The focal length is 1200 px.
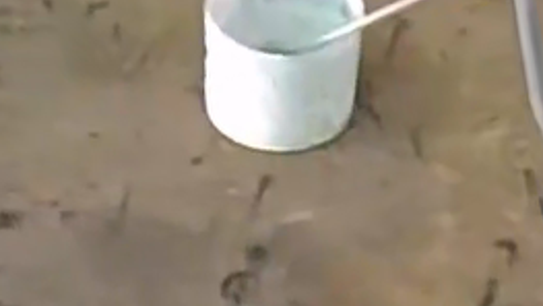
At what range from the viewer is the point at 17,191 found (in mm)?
481

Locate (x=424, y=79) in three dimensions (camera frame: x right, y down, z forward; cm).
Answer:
(6.9, -3.3, 54.3)

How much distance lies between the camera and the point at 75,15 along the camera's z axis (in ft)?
1.869

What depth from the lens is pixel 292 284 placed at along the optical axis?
0.453 metres

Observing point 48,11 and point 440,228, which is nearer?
point 440,228

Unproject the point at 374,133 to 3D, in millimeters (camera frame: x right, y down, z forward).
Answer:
(45, -8, 516)

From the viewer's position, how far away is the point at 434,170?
1.635 ft

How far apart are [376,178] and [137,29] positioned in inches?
5.55

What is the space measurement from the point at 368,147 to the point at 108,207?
113 millimetres

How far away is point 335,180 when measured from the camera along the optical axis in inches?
19.43

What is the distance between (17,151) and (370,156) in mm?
147

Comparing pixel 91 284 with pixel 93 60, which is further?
pixel 93 60

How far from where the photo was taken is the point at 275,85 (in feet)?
1.578

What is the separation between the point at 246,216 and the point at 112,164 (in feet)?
0.202

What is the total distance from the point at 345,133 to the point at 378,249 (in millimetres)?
68

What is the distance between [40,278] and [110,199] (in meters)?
0.048

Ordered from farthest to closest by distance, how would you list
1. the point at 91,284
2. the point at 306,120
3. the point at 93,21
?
the point at 93,21
the point at 306,120
the point at 91,284

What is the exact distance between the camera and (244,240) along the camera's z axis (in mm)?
469

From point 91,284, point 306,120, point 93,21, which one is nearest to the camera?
point 91,284

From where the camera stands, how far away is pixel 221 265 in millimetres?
459

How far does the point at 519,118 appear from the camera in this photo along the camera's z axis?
51.6 centimetres

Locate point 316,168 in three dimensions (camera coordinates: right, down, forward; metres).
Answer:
(0.019, 0.006, 0.498)
